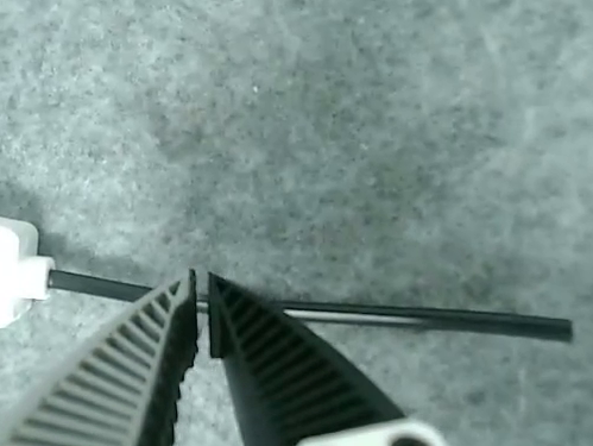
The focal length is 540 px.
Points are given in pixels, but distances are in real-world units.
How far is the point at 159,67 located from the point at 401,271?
0.084m

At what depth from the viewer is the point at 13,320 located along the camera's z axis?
0.474ft

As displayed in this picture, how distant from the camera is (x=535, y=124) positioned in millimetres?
132

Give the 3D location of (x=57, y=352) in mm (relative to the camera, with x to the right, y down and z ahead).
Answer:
(-70, 38, 156)

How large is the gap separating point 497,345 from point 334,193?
0.055 m

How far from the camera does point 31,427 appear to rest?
0.079 meters

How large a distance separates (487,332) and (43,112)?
134 millimetres

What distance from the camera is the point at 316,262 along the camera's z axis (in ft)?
0.467

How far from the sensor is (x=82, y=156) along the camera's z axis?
0.490 feet

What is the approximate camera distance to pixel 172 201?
0.481 ft

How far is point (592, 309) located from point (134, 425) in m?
0.109

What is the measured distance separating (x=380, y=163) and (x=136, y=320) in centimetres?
7.1

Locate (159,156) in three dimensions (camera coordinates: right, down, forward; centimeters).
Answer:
(-3.8, -1.8, 14.6)

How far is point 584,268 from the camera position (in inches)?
5.24

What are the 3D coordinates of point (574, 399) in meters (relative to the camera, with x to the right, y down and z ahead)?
(0.067, 0.042, 0.136)

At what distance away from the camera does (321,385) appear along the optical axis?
9.2cm

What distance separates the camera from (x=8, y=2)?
14.9cm

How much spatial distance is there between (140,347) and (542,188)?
0.099m
